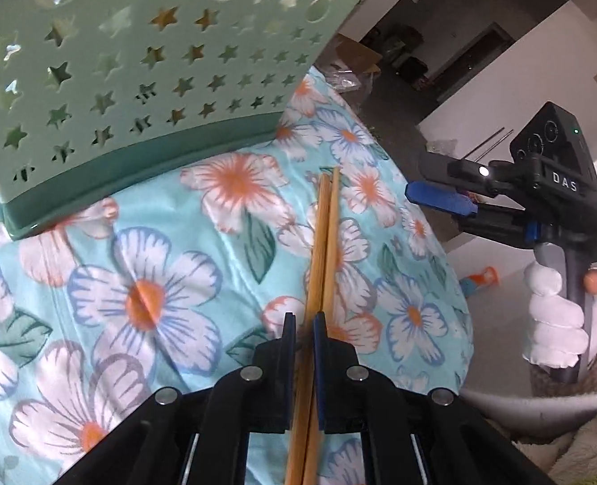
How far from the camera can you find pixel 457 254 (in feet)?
3.850

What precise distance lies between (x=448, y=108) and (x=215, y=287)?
2794 mm

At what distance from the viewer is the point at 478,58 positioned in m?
3.050

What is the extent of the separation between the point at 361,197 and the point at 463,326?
5.93 inches

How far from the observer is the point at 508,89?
1.564 metres

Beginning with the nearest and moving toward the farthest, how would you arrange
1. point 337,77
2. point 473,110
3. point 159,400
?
point 159,400 < point 337,77 < point 473,110

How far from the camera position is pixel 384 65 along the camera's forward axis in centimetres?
346.2

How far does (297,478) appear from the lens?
0.086m

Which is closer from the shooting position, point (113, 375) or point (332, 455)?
point (113, 375)

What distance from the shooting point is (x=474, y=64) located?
10.296ft

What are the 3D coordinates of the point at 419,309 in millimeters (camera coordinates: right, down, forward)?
(91, 50, 187)

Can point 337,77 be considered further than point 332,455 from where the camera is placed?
Yes

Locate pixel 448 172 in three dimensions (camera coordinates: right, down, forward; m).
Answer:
(0.091, -0.043, 0.145)

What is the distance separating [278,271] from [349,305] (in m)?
0.048

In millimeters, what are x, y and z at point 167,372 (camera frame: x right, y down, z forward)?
(-51, 50, 89)

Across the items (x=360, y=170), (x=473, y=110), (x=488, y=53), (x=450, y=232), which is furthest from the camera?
(x=488, y=53)

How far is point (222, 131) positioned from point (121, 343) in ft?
0.406

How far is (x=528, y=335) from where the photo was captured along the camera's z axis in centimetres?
15.7

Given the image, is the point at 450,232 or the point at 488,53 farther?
the point at 488,53

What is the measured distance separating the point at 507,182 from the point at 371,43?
480.7cm

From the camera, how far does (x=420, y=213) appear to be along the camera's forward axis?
0.270 meters

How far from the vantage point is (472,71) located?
3233 millimetres

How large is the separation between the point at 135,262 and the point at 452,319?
0.762 ft
